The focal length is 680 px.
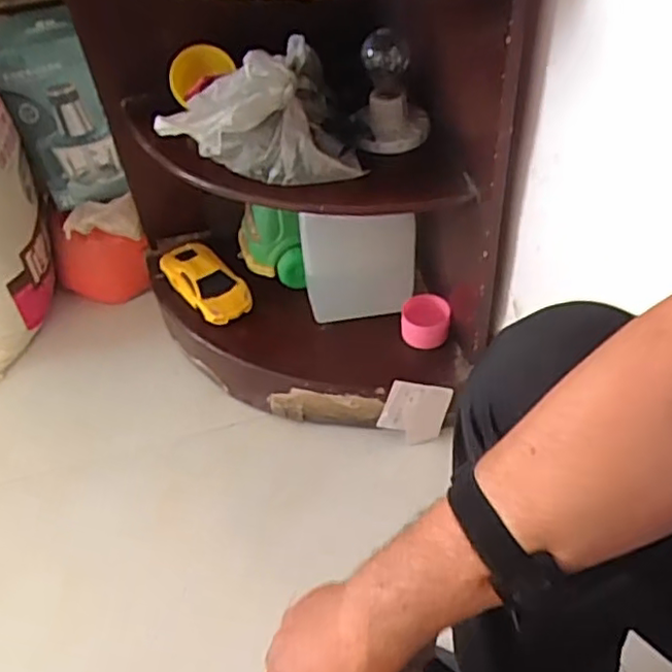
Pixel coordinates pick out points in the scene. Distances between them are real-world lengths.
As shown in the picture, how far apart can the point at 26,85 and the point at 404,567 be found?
94.8cm

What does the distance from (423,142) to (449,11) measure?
0.20 m

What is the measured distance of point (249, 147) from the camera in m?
0.77

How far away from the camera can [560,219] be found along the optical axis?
0.71 meters

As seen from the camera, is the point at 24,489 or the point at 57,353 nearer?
the point at 24,489

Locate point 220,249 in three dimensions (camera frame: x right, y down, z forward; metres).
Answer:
(-0.189, -0.140, 1.103)

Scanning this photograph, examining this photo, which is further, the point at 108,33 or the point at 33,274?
the point at 33,274

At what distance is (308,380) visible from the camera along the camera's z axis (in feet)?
3.12

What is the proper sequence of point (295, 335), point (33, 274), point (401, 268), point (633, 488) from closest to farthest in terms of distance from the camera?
point (633, 488) < point (401, 268) < point (295, 335) < point (33, 274)

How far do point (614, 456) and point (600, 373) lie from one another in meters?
0.04

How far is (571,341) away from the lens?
456 mm

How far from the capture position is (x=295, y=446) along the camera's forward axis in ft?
3.35

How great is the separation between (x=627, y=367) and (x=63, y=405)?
0.98 meters

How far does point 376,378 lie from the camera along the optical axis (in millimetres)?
934

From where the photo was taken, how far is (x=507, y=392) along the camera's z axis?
45.0 centimetres

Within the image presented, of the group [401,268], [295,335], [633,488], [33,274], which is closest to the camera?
[633,488]

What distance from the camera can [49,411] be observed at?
1.10 m

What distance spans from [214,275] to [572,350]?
68.2 centimetres

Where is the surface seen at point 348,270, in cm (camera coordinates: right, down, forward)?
(1.7, -8.8, 91.0)

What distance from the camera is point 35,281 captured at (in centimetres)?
112.6

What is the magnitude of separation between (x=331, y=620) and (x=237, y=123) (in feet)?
1.76

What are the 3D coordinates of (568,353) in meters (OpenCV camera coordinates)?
(0.155, 0.011, 0.451)
